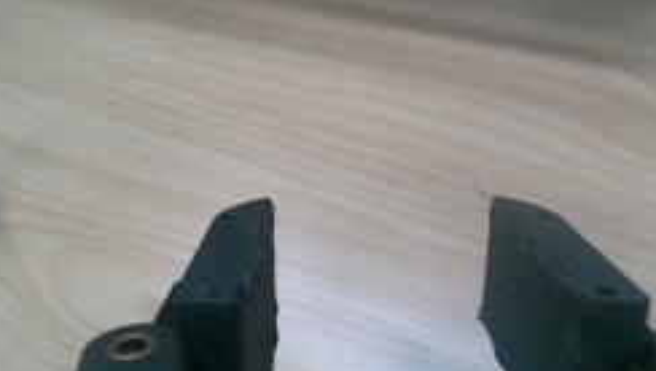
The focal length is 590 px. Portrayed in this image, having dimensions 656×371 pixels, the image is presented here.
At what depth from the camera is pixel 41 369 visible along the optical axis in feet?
0.50

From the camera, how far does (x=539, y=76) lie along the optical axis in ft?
0.61

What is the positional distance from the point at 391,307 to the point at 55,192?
126 millimetres

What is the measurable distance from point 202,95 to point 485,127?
0.340ft

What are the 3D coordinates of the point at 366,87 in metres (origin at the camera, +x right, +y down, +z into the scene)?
(0.013, -0.033, 0.201)

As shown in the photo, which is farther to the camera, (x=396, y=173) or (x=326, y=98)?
(x=326, y=98)

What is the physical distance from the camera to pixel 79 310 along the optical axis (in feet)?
0.54

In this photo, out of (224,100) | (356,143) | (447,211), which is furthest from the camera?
(224,100)

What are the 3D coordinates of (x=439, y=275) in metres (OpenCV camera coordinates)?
(0.028, 0.023, 0.146)

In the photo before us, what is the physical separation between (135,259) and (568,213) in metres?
0.12

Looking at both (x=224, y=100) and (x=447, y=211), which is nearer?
(x=447, y=211)

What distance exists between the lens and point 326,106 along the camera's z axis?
0.20 m

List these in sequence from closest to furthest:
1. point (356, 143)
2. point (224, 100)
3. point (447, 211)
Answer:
1. point (447, 211)
2. point (356, 143)
3. point (224, 100)

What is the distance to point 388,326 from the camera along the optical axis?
13.9 centimetres

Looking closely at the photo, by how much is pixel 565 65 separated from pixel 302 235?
0.10 m

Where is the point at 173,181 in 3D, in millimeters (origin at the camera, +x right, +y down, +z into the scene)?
(-50, -1, 190)

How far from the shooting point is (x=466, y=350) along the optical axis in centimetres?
13.1

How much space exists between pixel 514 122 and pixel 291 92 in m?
0.08

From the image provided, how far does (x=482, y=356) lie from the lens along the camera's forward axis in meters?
0.13

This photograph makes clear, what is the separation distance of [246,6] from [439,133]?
4.71 inches

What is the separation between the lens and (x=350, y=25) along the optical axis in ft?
0.75

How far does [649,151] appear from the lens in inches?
6.21

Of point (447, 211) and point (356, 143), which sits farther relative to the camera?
point (356, 143)
